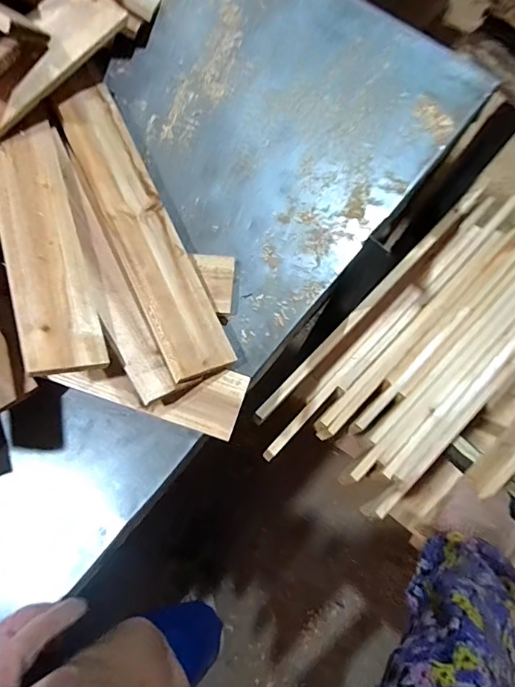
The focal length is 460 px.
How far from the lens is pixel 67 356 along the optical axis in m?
0.469

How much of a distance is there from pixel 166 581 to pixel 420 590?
0.817 m

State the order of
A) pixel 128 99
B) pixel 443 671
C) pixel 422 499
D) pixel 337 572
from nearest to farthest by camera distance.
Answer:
1. pixel 443 671
2. pixel 128 99
3. pixel 422 499
4. pixel 337 572

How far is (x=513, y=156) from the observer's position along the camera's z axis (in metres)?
1.457

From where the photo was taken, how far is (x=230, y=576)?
114.5cm

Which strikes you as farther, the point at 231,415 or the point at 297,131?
the point at 297,131

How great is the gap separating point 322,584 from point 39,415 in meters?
0.886

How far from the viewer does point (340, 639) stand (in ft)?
3.570

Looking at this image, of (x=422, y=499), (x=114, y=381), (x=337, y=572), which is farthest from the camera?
(x=337, y=572)

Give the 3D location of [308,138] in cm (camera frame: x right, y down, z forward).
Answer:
(7.1, -29.1, 66.9)

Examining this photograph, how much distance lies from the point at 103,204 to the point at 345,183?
325mm

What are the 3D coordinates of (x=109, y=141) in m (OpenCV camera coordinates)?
(-0.190, -0.257, 0.591)

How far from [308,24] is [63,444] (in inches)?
27.63

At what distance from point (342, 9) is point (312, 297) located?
47.3 cm

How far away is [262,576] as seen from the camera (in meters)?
1.145

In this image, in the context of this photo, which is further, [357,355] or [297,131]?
[357,355]

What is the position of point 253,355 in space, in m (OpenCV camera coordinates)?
(-0.005, 0.015, 0.580)

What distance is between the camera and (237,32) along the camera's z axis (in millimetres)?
707

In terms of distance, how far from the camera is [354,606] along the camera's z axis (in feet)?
3.632

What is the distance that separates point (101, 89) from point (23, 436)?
0.463 m

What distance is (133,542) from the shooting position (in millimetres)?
1155

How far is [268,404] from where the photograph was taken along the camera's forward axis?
2.071 ft
